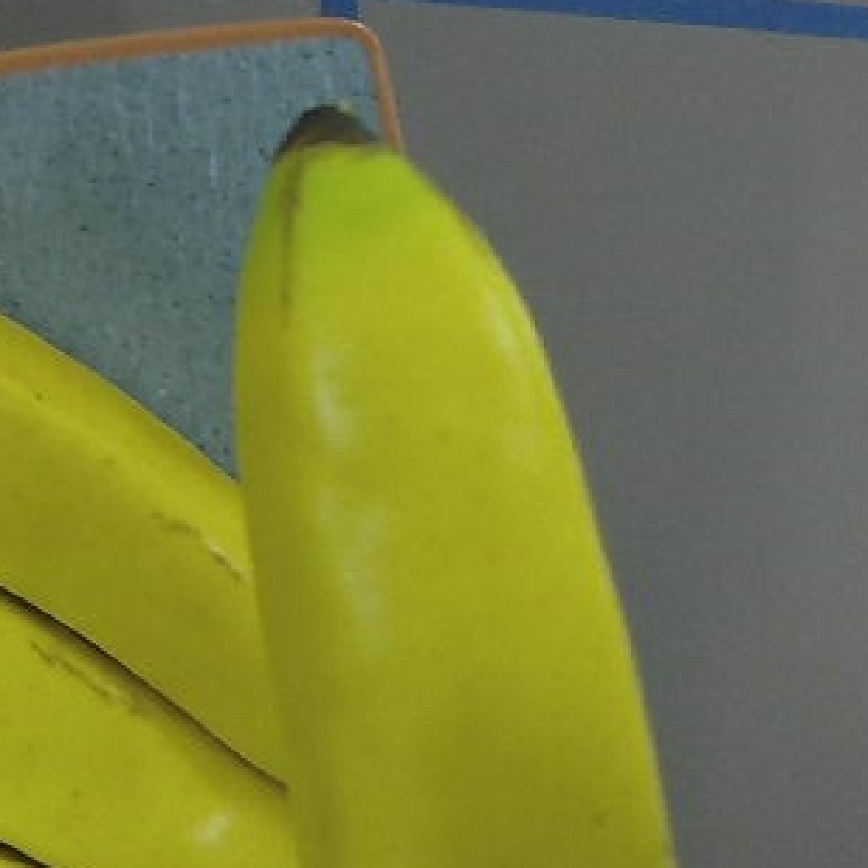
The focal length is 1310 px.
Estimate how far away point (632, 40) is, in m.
0.361
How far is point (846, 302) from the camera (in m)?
0.398
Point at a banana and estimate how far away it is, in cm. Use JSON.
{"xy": [474, 767], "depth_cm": 11.4}
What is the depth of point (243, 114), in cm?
25.0
